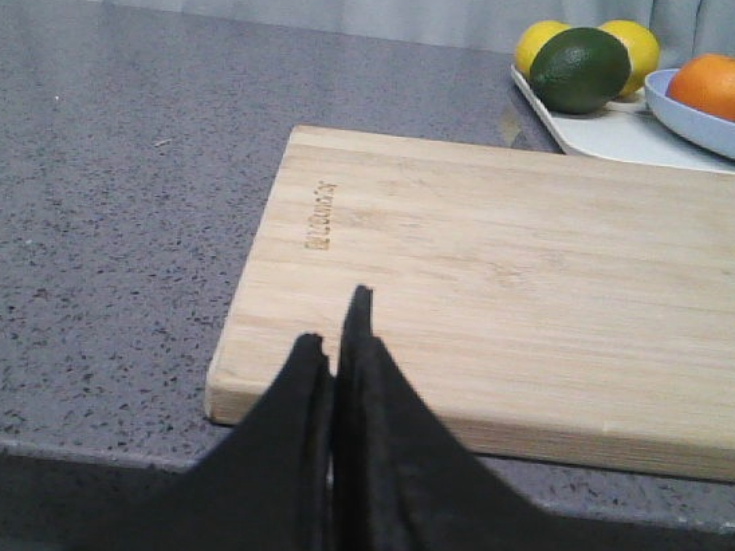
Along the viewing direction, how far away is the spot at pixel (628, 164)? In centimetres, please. 40.7
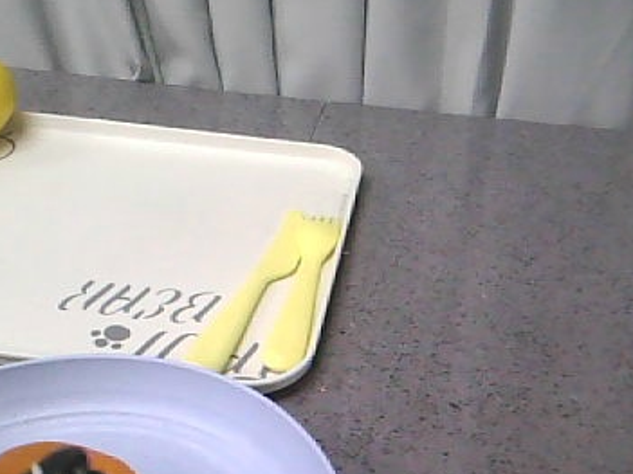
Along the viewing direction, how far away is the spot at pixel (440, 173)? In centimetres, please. 64.7
